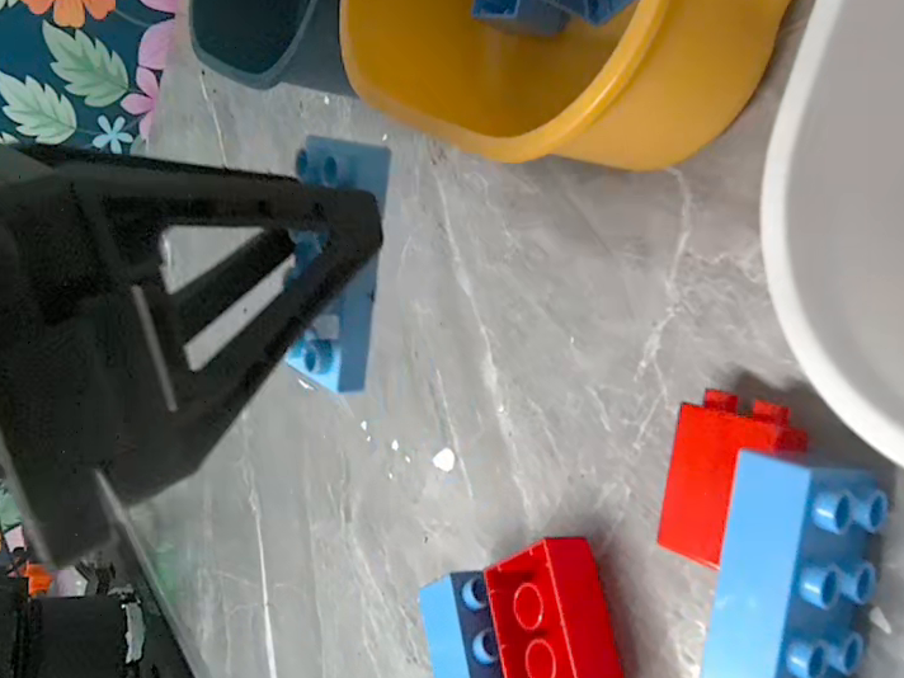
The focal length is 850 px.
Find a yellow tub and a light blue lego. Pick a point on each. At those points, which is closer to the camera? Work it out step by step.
Yellow tub: pixel (627, 95), depth ≈ 21.5 cm
Light blue lego: pixel (796, 577), depth ≈ 19.2 cm
Compare the depths: 19.2 < 21.5
Closer: light blue lego
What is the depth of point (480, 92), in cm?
33.6
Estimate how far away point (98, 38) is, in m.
0.76
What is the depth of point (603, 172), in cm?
29.5
